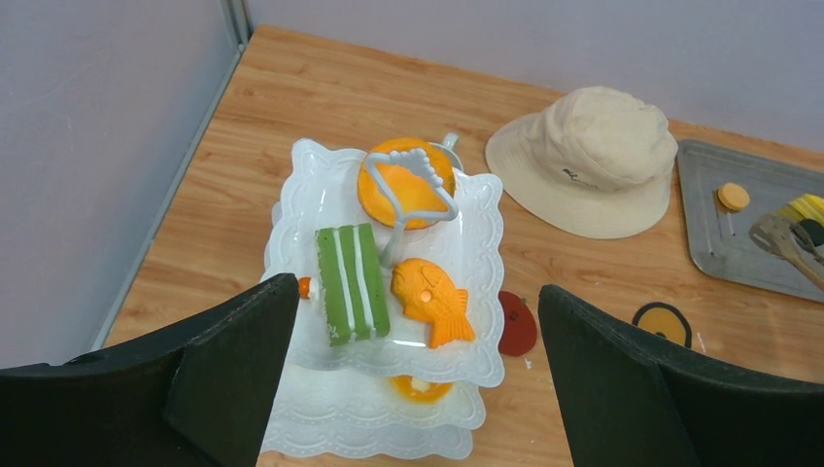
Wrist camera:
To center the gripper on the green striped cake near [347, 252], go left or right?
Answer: I'd say left.
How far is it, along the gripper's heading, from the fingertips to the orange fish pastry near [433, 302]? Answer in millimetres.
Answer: Roughly 49 millimetres ahead of the tips.
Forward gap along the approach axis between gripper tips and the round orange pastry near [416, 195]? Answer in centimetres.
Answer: 10.3 centimetres from the fingertips.
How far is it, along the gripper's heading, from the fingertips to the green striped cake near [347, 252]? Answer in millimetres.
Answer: Roughly 64 millimetres ahead of the tips.
